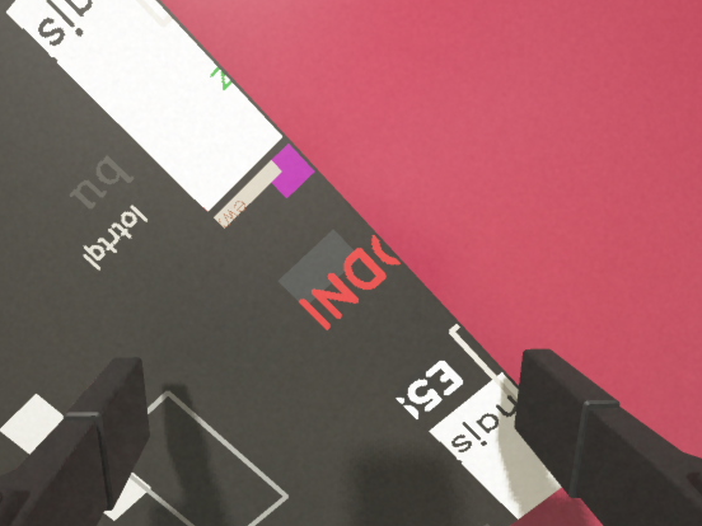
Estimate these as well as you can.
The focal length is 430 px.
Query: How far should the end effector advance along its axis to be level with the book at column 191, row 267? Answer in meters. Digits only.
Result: 0.021
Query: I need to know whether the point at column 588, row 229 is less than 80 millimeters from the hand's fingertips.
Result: Nope
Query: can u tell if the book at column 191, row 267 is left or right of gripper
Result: left
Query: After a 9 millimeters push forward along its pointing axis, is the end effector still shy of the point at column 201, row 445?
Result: Yep
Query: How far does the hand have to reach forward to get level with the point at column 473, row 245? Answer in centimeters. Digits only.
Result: 3.9
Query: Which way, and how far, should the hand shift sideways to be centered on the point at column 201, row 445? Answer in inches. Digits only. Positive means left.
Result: 1.6
